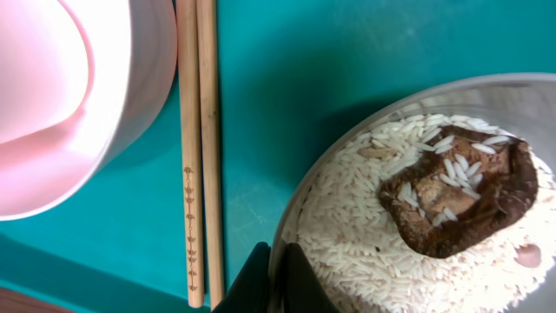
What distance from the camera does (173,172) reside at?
0.13 meters

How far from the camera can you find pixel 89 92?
0.12 meters

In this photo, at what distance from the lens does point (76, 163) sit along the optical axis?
0.11m

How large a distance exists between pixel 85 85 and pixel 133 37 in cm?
6.1

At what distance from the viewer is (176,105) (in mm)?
120

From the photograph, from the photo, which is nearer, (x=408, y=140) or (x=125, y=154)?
(x=408, y=140)

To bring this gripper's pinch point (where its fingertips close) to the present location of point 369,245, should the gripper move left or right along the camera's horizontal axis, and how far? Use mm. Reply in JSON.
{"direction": "right", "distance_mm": 39}

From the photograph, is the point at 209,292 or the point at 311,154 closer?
the point at 311,154

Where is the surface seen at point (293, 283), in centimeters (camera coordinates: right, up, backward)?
(0.4, -3.0, -6.6)

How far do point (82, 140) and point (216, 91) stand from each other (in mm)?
63

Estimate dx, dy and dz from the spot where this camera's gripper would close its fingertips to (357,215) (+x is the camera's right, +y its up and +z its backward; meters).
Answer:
(0.034, 0.010, -0.020)

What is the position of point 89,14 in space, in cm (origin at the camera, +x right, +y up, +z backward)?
(-7.2, 5.4, -10.8)

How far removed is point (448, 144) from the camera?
0.10 m

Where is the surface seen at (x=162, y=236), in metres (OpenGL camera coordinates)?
(-0.056, -0.040, -0.139)

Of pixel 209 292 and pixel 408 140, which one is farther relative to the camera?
pixel 209 292

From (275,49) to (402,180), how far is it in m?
0.07

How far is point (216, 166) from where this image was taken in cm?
12.0

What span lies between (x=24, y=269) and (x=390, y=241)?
0.591 ft

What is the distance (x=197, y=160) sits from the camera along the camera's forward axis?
119mm

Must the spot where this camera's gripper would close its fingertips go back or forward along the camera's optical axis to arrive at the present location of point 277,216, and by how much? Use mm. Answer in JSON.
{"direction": "forward", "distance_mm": 32}

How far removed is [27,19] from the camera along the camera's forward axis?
0.09 metres

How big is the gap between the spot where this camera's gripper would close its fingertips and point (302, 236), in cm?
2.4

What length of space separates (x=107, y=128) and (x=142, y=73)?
0.05m

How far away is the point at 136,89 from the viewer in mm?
78

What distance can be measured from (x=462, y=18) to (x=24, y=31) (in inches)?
5.66
